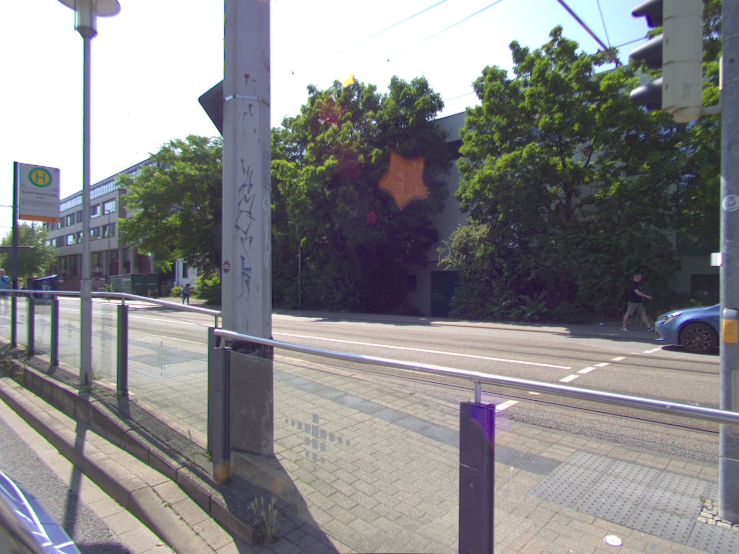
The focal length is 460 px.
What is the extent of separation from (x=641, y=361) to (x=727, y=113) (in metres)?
5.94

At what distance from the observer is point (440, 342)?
1035 centimetres

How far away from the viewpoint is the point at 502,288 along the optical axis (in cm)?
1757

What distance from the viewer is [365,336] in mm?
11624

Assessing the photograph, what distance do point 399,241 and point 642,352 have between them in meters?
16.1

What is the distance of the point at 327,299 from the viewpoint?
80.4 ft

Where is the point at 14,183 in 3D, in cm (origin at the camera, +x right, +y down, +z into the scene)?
(-720, -185, 974)

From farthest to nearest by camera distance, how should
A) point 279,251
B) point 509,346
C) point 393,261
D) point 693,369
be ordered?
point 393,261 > point 279,251 > point 509,346 > point 693,369

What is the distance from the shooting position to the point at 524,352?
8594 mm

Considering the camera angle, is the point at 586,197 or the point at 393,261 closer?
the point at 586,197

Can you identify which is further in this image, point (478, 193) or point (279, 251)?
point (279, 251)

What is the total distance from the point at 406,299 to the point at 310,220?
7765mm

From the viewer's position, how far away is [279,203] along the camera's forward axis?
89.9ft

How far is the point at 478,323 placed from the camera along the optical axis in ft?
56.5

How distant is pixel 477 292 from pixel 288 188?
10.9m

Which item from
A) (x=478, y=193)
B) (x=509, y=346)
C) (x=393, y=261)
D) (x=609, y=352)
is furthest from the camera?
(x=393, y=261)

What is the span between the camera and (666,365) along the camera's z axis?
276 inches

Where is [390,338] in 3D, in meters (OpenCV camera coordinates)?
(0.54, 1.45, 11.27)

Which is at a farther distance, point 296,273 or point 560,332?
point 296,273

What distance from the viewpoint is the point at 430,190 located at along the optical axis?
25.5 m

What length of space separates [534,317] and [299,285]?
13.8 meters

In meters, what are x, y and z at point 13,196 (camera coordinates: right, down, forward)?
(-7.21, -1.58, 9.73)

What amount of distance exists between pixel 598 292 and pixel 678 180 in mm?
4129
